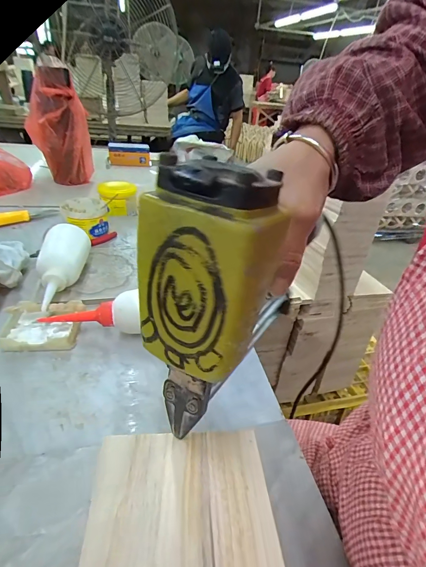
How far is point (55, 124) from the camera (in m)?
0.761
